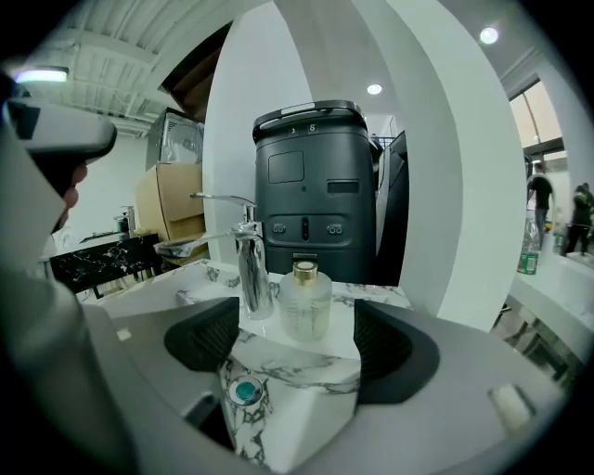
The spot at pixel <280, 165> further away than the bottle near <305, 301>? Answer yes or no.
Yes.
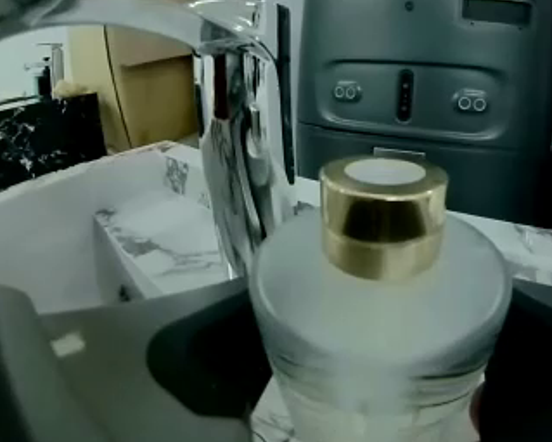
The chrome faucet near <237, 117> further away than the gold cap near <381, 217>? Answer yes or no.
Yes.
